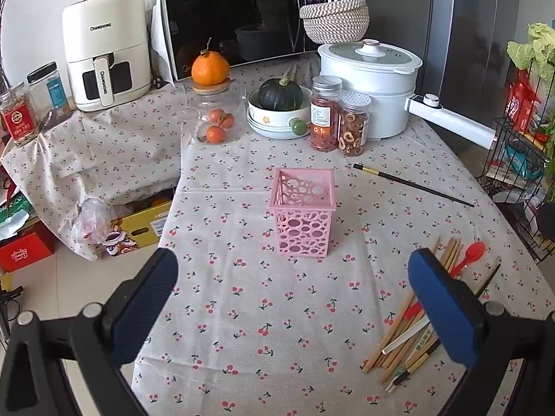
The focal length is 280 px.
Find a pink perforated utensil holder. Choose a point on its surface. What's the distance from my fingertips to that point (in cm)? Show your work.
Where the fingertips would meet: pixel (291, 245), depth ≈ 13.1 cm
Pink perforated utensil holder: pixel (302, 207), depth ≈ 30.9 cm
Ahead = object depth - fingertip depth = 30.9 - 13.1 = 17.8 cm
Right of the fingertips ≈ 1.3 cm
Down from the fingertips ≈ 0.4 cm
Straight-line distance = √(ahead² + right² + down²) = √(17.8² + 1.3² + 0.4²) = 17.9 cm
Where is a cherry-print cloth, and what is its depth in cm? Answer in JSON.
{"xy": [248, 369], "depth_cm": 24.3}
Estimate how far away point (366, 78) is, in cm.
49.5
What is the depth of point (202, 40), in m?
0.579
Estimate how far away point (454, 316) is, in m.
0.068
